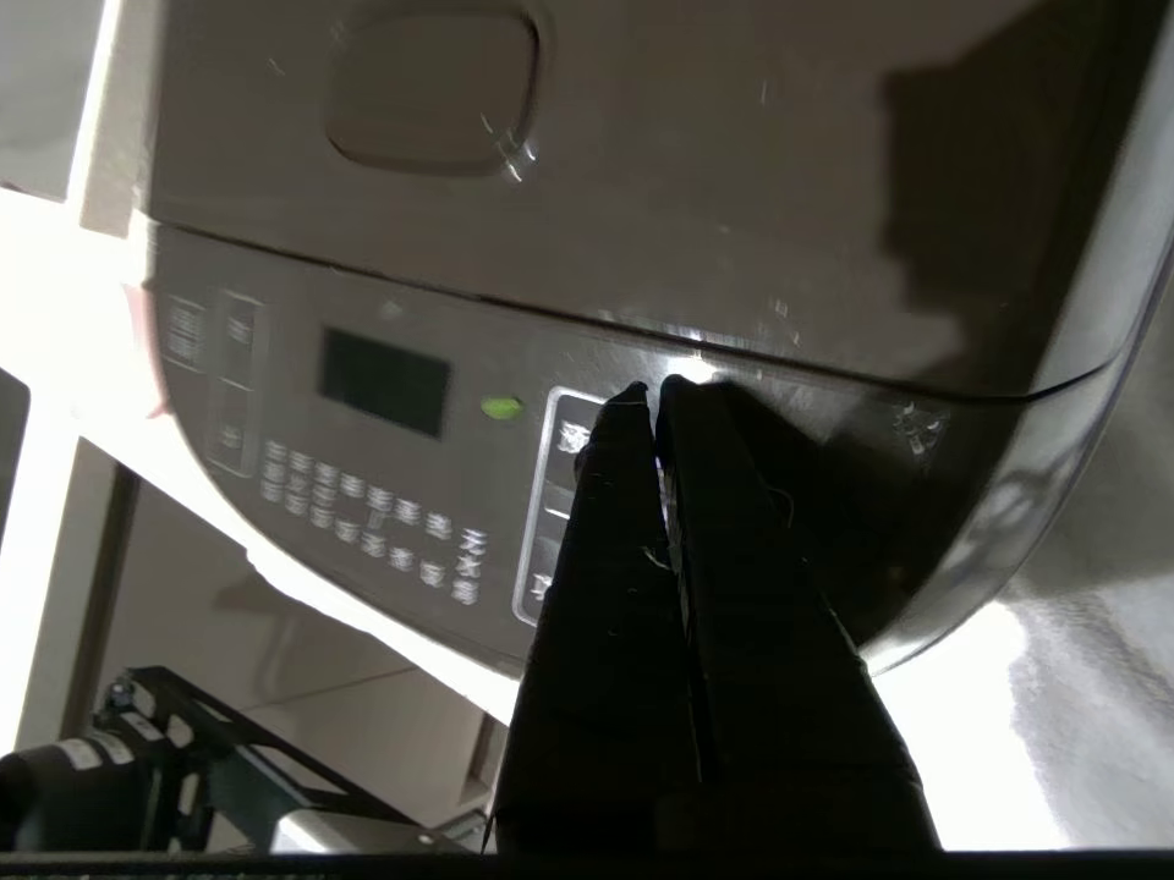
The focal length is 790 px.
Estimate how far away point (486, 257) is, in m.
0.15
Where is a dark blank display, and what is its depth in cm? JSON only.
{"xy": [388, 380], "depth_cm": 16.7}
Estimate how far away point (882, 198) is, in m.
0.11
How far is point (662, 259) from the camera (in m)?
0.13
